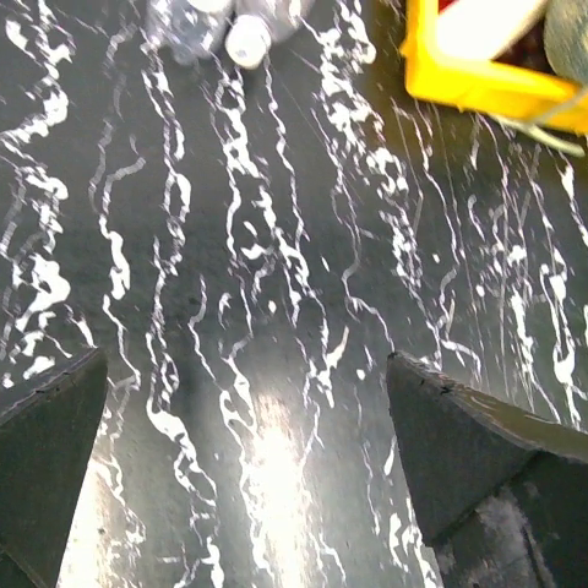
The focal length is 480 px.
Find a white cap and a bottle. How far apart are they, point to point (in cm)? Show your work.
White cap: pixel (246, 43), depth ≈ 38.5 cm
Bottle: pixel (184, 25), depth ≈ 37.7 cm
Difference across the image ≈ 5.1 cm
Depth difference = 38.5 - 37.7 = 0.8 cm
Distance = √(difference across the image² + depth difference²) = √(5.1² + 0.8²) = 5.2 cm
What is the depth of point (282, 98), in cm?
42.7
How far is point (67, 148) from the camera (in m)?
0.39
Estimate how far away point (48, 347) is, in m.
0.35
